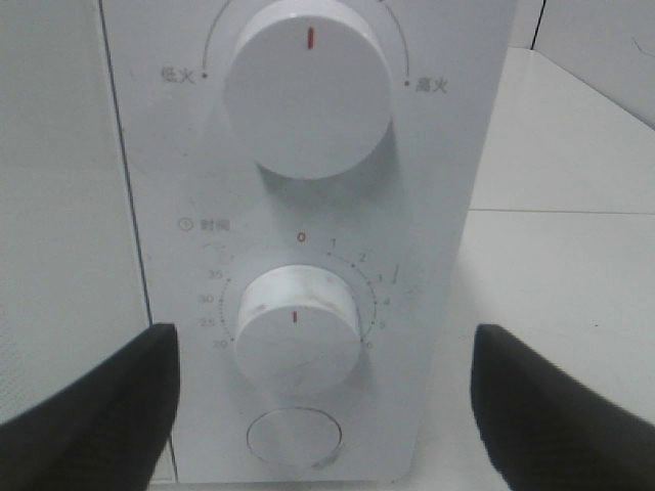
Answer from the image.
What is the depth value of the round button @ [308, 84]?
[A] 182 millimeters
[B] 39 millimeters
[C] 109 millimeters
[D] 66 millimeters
C

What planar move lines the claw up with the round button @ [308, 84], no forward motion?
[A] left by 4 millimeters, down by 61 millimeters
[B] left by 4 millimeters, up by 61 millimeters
B

